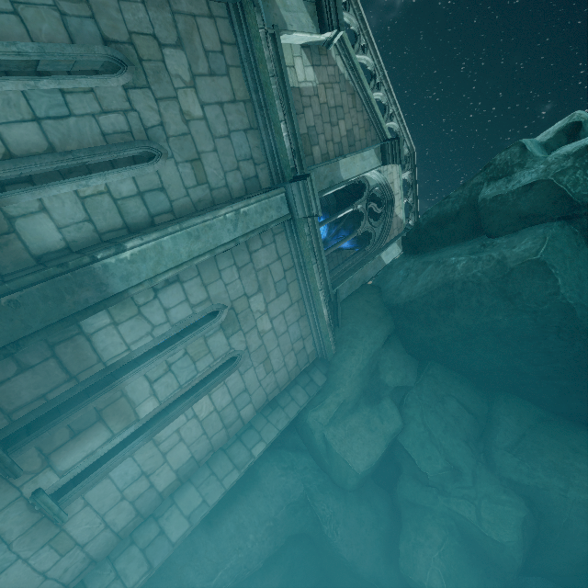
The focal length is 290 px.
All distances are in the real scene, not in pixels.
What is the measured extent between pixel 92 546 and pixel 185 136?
5708 millimetres

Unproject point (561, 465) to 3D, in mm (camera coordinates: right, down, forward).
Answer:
(4992, 3194, 5480)

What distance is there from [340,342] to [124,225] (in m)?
5.26

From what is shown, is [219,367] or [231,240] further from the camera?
[219,367]

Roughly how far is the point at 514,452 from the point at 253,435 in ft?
17.3

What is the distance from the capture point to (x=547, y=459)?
18.5ft

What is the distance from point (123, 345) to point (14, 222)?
1780 mm

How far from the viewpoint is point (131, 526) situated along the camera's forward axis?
169 inches

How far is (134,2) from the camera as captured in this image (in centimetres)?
348

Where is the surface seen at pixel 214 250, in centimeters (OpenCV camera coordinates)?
(-109, -60, 402)

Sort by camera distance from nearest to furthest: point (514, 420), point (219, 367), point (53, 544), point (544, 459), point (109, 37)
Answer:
point (109, 37), point (53, 544), point (219, 367), point (544, 459), point (514, 420)

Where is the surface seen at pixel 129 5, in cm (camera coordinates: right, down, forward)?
(-193, -339, 345)

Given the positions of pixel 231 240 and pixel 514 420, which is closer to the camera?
pixel 231 240

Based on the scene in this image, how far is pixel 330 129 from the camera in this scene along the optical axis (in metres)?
7.80

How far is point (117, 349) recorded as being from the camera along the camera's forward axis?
12.6 ft

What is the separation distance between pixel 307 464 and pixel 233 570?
2.17m

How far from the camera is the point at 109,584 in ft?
13.0

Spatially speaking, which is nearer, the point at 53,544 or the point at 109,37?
the point at 109,37

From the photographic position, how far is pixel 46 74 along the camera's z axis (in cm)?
375

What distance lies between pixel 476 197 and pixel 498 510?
6.50 meters

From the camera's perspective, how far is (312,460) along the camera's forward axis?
643 centimetres

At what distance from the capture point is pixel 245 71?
460 centimetres

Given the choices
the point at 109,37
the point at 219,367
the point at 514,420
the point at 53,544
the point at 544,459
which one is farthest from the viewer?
the point at 514,420
